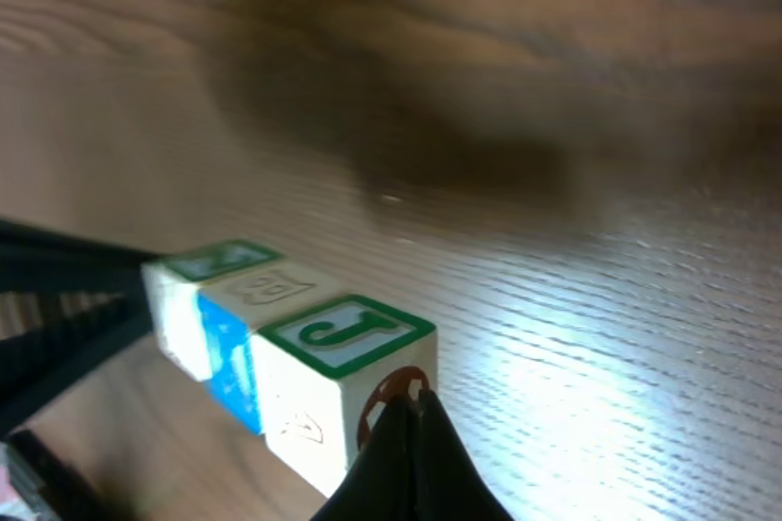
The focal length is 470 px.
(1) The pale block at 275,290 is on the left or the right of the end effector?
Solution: Left
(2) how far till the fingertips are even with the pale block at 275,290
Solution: 4.2 centimetres
